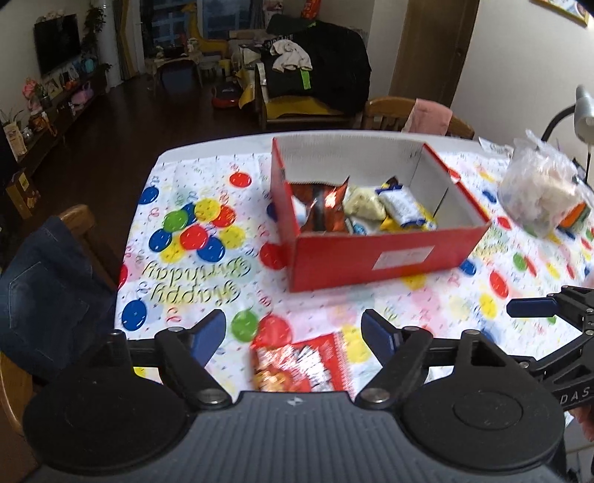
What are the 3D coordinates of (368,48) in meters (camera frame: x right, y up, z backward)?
(0.585, 1.560, -1.719)

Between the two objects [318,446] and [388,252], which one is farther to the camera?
[388,252]

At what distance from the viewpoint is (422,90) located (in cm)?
211.6

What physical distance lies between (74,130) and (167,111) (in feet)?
4.054

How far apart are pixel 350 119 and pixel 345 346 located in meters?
2.191

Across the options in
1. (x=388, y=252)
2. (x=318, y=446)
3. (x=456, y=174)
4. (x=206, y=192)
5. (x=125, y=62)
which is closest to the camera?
(x=318, y=446)

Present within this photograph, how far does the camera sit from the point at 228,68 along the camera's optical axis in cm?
307.2

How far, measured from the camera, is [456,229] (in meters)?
0.299

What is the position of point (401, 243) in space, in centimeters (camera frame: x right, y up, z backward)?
(12.2, 0.4, -30.1)

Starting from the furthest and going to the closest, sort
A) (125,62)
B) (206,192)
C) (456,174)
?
(125,62) > (456,174) > (206,192)

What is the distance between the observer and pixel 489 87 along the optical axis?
0.872m

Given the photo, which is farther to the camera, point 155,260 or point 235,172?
point 235,172

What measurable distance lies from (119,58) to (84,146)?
240.0 cm

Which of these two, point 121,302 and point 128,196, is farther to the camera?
point 128,196

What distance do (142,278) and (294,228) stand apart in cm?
23.2

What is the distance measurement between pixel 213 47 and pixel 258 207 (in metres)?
4.395

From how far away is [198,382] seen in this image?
6.5cm

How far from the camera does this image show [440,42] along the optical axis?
172.5 cm

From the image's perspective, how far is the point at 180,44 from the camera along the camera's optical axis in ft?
8.276

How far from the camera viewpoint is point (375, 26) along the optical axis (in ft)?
5.122

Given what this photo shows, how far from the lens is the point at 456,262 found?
0.380 m

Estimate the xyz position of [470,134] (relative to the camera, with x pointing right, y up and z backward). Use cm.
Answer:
(66.4, 42.4, -82.8)

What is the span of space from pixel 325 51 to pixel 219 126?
3.473 feet
